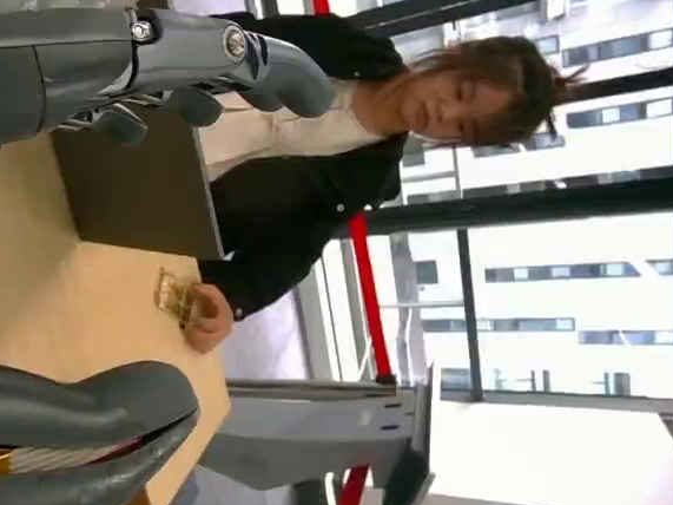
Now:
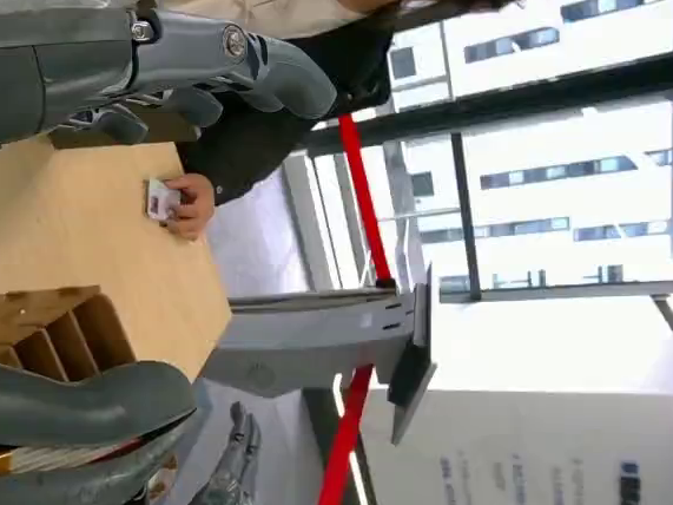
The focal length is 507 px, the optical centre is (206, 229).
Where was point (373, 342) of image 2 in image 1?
[369, 443]
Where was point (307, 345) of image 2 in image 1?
[302, 438]
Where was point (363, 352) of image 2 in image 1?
[359, 451]
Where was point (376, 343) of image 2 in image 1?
[373, 444]
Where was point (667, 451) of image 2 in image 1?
out of view
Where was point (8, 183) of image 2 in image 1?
[33, 274]
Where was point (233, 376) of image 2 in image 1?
[226, 464]
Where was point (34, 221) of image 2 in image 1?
[52, 310]
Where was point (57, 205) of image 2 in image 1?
[75, 295]
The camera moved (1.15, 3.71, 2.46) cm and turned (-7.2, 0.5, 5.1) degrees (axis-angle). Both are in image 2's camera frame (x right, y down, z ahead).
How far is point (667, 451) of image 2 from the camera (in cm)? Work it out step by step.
Same point in image 1: out of view, so can't triangulate
Depth by eye: about 145.6 cm
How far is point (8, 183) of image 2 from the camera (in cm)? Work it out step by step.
Same point in image 1: (33, 274)
Lens distortion: small
With the camera's turn undone = (33, 274) rotated by (7.2, -0.5, -5.1) degrees = (31, 226)
Disparity in y = 226 - 183 = 43 px
Pixels from centre = 226 - 229 = -3 px
Depth = (focal length * move down - pixels from centre * move ahead) / disparity = (507 * 3.71 - (-3) * 2.46) / 43 = (1880.97 - (-7.38)) / 43 = 1888.35 / 43 = 43.9 cm
